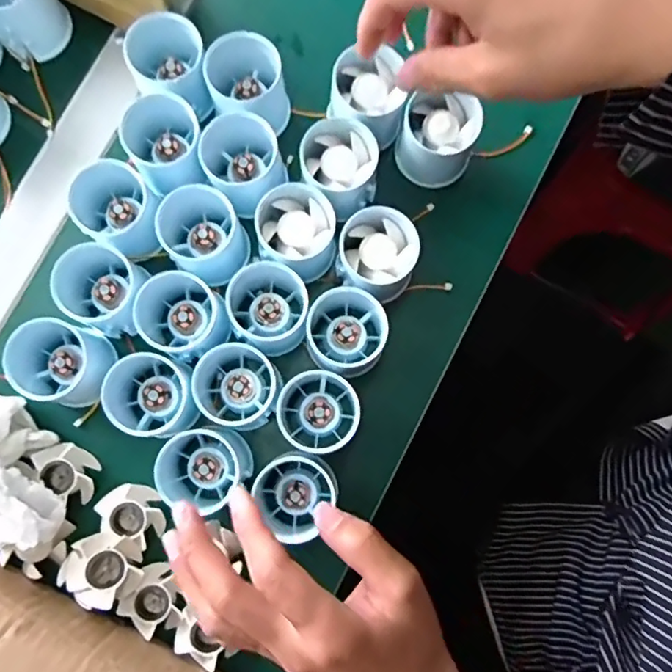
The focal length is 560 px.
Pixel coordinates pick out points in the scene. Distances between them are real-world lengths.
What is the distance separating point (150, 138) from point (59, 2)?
5.26 inches

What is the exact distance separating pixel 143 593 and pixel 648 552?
15.27 inches

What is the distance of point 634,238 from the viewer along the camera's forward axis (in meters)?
0.768

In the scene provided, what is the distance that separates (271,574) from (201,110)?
1.081 ft

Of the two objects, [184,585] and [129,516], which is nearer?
[184,585]

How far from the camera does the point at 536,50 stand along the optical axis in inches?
10.87

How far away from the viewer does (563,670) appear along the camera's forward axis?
0.458 metres

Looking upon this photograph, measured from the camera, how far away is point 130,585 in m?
0.362

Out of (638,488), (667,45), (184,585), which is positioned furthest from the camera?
(638,488)

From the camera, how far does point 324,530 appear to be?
301 millimetres

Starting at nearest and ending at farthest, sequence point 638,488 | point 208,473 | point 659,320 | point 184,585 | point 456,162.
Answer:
1. point 184,585
2. point 208,473
3. point 456,162
4. point 638,488
5. point 659,320

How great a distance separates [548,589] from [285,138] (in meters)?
0.441

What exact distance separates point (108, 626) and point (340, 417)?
199mm

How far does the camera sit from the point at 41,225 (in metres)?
0.434

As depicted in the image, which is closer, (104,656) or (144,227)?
(104,656)

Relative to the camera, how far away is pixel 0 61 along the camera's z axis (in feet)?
1.435

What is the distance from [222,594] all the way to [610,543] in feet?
1.152

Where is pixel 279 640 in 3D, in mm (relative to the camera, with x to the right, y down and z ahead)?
(-29, 156, 281)

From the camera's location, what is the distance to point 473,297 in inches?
16.33

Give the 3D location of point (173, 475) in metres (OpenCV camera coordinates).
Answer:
(-0.111, 0.096, 0.381)

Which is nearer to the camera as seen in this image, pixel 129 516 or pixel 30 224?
pixel 129 516

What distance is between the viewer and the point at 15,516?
323mm

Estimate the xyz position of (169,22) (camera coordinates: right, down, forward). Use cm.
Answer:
(-11.3, -21.2, 39.4)
